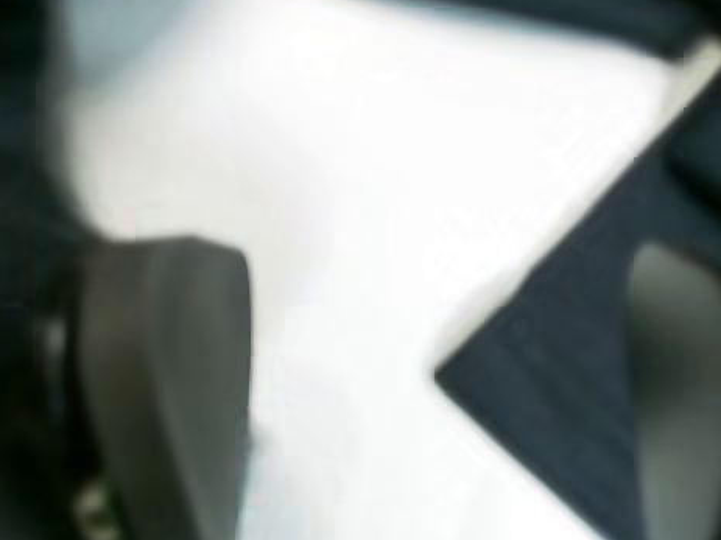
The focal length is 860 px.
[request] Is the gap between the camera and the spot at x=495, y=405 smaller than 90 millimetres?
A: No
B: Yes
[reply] A
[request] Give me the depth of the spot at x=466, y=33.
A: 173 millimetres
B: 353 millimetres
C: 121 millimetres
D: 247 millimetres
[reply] A
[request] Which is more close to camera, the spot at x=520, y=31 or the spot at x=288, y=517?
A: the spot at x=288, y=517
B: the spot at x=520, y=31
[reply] A
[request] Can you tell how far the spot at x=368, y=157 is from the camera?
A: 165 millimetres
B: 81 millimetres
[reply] A
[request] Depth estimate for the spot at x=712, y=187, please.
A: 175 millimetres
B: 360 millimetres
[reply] A
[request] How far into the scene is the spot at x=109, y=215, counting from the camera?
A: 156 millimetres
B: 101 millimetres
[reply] A
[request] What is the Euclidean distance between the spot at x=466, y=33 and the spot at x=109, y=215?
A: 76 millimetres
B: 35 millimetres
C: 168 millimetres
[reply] A
